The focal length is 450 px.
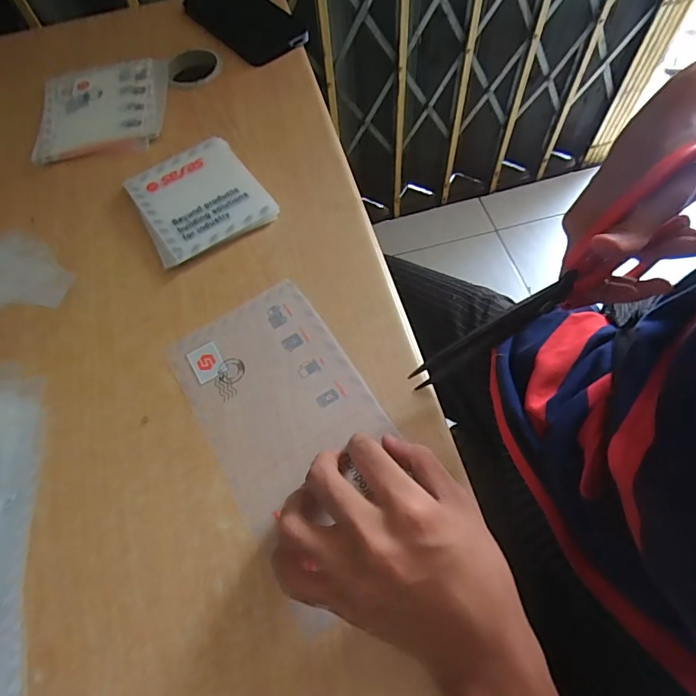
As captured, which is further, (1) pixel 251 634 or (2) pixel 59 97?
(2) pixel 59 97

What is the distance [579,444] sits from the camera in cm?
37.8

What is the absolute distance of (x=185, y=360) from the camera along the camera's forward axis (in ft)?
1.05

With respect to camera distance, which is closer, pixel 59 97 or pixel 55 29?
pixel 59 97

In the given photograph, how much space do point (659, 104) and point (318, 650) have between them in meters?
0.36

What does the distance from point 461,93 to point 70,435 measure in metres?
1.11

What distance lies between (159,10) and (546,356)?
1.901ft

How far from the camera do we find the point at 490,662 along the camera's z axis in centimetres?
19.8

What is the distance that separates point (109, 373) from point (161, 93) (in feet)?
0.99

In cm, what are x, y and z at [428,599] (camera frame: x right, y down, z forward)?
(3.6, 11.3, 20.0)

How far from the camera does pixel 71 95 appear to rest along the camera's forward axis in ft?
1.47

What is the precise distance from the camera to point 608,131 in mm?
1306

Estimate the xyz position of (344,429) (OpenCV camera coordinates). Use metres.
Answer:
(-0.002, 0.053, 0.291)

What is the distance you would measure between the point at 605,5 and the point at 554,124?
0.938ft

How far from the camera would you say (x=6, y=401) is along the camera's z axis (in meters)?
0.31

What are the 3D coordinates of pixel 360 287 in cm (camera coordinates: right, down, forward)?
(0.9, -4.6, 34.0)

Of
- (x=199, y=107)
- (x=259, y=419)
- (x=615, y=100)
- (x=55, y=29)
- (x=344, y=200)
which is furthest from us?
(x=615, y=100)

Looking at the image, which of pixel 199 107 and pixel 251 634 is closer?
pixel 251 634

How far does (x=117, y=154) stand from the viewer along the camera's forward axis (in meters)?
0.41

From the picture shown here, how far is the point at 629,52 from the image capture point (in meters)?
1.10

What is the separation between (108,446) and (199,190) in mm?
218

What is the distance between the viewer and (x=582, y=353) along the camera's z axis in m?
0.42

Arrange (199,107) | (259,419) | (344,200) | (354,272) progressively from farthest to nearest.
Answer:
(199,107) → (344,200) → (354,272) → (259,419)
